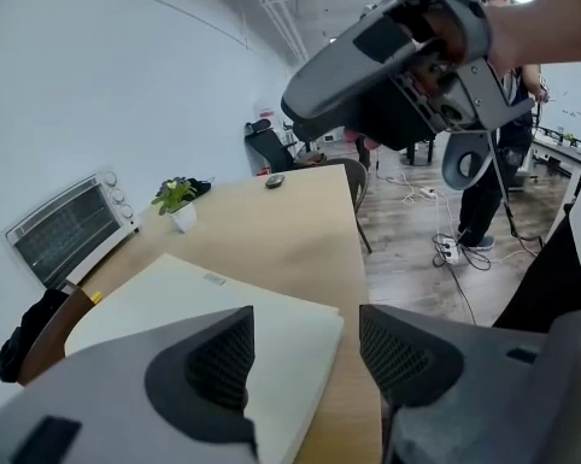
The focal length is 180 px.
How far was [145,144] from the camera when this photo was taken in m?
0.816

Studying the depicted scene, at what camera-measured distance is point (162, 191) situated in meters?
0.435

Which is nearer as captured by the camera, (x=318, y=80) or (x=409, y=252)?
(x=318, y=80)

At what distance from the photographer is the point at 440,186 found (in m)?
1.811

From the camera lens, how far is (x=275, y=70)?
283.2 cm

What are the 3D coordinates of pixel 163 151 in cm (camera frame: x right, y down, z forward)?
(-79.0, -48.0, 94.5)

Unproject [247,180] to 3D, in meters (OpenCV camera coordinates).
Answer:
(-0.189, -0.225, 0.769)

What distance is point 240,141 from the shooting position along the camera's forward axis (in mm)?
1837

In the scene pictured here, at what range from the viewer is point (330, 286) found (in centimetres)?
24.3

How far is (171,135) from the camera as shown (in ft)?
3.253

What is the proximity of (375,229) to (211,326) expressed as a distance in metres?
1.644

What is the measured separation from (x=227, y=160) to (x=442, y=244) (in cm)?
201.7

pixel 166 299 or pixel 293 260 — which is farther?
pixel 293 260

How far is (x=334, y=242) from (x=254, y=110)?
8.246 ft

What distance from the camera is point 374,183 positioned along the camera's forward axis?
222.0 centimetres

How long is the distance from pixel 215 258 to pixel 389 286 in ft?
3.562

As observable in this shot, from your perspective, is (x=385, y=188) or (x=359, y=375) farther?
(x=385, y=188)

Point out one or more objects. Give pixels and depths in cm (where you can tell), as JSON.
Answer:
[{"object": "folder", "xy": [207, 306], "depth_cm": 18.3}, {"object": "small potted plant", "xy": [179, 204], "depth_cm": 46.2}, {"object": "toaster oven", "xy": [68, 232]}]
